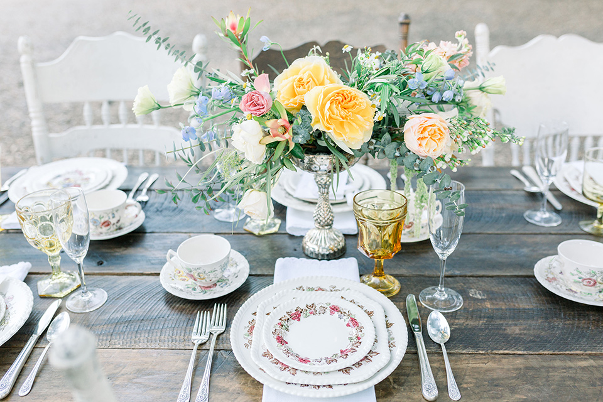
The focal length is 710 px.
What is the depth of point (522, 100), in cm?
182.8
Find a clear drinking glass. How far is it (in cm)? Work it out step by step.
Position in the image: (444, 247)
Endpoints: (440, 311), (453, 180)
Size in the image = sqrt((453 - 440)^2 + (311 - 180)^2) = 132 px
True size ≈ 20.3 cm
Depth = focal length * true size / size in the image = 710 * 20.3 / 132 = 109.2 cm
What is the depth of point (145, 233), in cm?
135.4
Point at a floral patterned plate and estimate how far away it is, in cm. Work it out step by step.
Position in the image: (324, 377)
Endpoints: (251, 347), (388, 343)
Size in the image = sqrt((388 - 251)^2 + (347 - 343)^2) = 137 px
True size ≈ 18.9 cm
Depth = focal length * true size / size in the image = 710 * 18.9 / 137 = 97.9 cm
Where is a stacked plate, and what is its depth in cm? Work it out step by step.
Position in the image: (71, 176)
Endpoints: (10, 185), (126, 169)
Size in the image = sqrt((126 - 10)^2 + (185 - 169)^2) = 117 px
True size ≈ 25.5 cm
Depth = focal length * true size / size in the image = 710 * 25.5 / 117 = 154.7 cm
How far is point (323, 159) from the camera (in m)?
1.150
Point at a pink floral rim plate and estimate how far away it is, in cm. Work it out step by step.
Position in the image: (318, 333)
Endpoints: (263, 332), (374, 333)
Size in the image = sqrt((374 - 263)^2 + (333 - 332)^2) = 111 px
True size ≈ 16.0 cm
Depth = focal length * true size / size in the image = 710 * 16.0 / 111 = 102.3 cm
